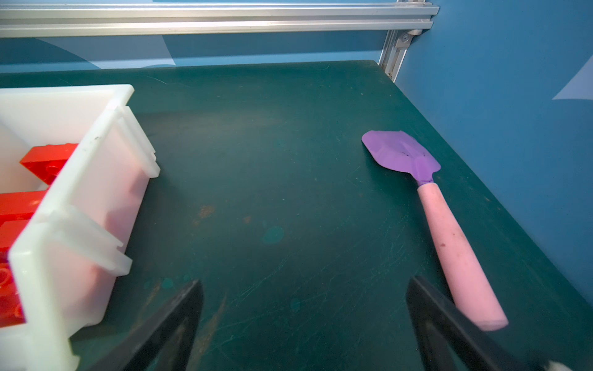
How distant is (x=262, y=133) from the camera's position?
27.1cm

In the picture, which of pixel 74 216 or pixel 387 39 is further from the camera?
pixel 387 39

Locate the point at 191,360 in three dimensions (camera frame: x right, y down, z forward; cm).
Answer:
(-6.7, 11.2, 13.2)

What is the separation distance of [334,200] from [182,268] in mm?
145

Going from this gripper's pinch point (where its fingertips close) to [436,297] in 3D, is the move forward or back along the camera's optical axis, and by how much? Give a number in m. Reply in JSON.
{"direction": "back", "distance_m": 0.017}

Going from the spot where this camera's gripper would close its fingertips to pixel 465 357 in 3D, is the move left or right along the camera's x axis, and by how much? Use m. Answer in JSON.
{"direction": "right", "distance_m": 0.052}

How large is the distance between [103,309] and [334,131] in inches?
10.53

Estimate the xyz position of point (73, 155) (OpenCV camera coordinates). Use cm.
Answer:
(-14.0, -0.8, 12.9)

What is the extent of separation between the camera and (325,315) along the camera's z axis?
150 millimetres

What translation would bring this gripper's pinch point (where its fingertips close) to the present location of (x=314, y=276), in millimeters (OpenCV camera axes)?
(14, 28, 71)

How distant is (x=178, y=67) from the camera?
1.211 feet

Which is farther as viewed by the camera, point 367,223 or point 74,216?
point 367,223

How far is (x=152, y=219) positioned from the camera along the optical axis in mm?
189

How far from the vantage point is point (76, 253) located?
116mm

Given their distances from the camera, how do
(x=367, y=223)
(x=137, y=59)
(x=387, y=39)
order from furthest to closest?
(x=387, y=39) > (x=137, y=59) > (x=367, y=223)

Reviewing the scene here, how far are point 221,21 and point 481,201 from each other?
391 millimetres

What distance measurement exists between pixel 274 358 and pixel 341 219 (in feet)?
0.36

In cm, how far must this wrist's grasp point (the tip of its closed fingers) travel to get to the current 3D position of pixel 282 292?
7.3

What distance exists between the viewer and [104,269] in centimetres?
13.8

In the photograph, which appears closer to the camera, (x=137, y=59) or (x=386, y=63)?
(x=137, y=59)

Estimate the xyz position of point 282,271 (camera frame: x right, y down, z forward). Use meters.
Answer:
(-0.012, 0.076, 0.167)

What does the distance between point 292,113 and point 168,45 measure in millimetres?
243

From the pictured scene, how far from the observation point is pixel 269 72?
0.37 meters

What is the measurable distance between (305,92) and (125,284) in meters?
0.30

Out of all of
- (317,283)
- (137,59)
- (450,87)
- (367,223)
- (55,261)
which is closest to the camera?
(55,261)

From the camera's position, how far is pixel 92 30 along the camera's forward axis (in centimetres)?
27.8

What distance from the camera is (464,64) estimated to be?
293 millimetres
